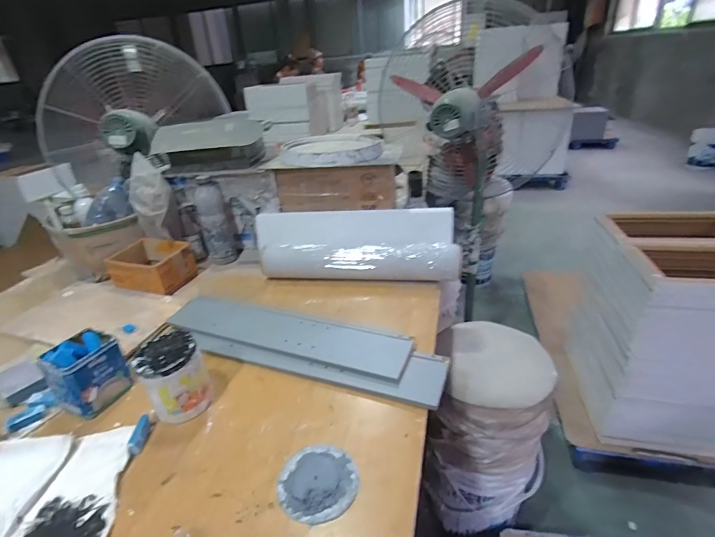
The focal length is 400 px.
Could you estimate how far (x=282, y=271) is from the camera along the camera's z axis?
106.5cm

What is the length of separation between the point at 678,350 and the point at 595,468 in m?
0.472

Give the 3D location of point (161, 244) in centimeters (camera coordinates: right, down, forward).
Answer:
(-57.6, -6.9, 115.8)

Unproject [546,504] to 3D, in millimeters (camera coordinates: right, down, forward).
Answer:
(586, 733, 1255)

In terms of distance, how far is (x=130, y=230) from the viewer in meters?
1.116

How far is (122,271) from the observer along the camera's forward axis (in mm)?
1010

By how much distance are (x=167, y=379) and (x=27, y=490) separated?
0.235 m

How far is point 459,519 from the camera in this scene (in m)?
1.122

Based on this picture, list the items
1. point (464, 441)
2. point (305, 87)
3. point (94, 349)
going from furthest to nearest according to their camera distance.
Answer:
1. point (305, 87)
2. point (464, 441)
3. point (94, 349)

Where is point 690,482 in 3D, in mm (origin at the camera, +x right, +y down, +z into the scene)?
(1044, 670, 1274)

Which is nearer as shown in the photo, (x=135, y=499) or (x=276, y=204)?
(x=135, y=499)

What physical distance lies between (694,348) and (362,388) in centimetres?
104.5

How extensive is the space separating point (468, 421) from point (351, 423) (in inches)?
14.94

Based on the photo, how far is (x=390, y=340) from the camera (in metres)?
0.775

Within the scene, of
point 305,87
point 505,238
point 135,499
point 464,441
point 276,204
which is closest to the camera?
point 135,499

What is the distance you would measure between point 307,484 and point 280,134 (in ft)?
7.653

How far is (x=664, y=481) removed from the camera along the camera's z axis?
127.4 cm

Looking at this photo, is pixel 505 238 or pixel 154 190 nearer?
pixel 154 190

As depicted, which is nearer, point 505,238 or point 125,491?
point 125,491

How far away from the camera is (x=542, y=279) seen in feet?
6.635

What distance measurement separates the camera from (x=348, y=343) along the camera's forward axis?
2.569ft

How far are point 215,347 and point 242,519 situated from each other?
1.214 ft

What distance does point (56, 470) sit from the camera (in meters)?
0.602
